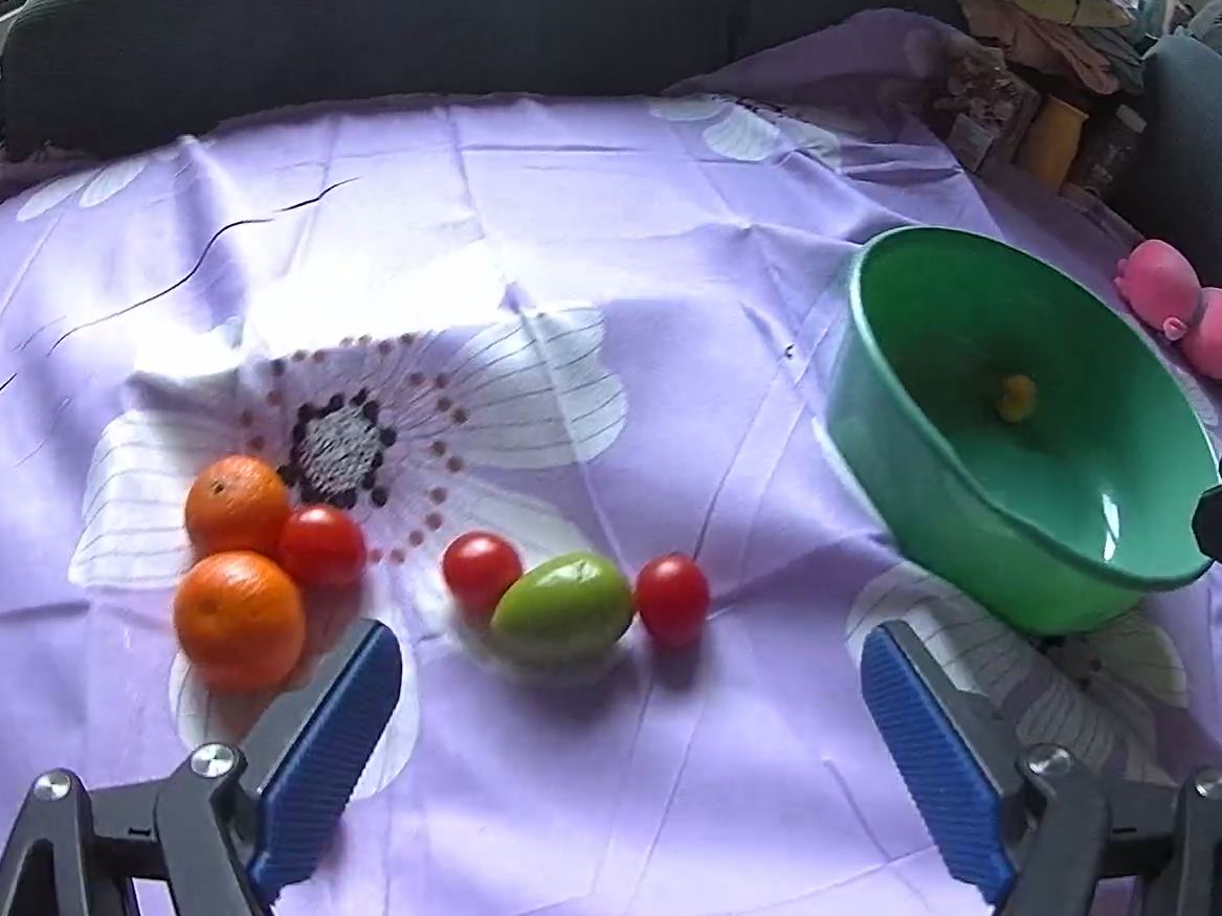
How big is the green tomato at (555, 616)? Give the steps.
Actual span: about 4.5 cm
Edge pixels: (499, 645), (625, 581)
Span in pixels = sqrt((625 - 499)^2 + (645 - 581)^2) = 141 px
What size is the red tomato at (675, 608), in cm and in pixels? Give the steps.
Actual span: about 3.0 cm
Edge pixels: (659, 558), (688, 645)
Span in pixels = sqrt((688 - 659)^2 + (645 - 558)^2) = 92 px
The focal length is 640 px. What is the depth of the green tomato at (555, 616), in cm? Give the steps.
Distance from the camera = focal length * actual span / span in pixels = 640 * 4.5 / 141 = 20.4 cm
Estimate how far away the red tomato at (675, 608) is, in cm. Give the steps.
Distance from the camera = focal length * actual span / span in pixels = 640 * 3.0 / 92 = 20.9 cm
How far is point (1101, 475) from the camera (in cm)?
27.6
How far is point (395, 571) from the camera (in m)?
0.216
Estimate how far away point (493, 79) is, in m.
0.482
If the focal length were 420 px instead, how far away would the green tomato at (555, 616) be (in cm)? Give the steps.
Distance from the camera = focal length * actual span / span in pixels = 420 * 4.5 / 141 = 13.4 cm
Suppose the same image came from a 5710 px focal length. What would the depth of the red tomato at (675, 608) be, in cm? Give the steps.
Distance from the camera = focal length * actual span / span in pixels = 5710 * 3.0 / 92 = 186.2 cm
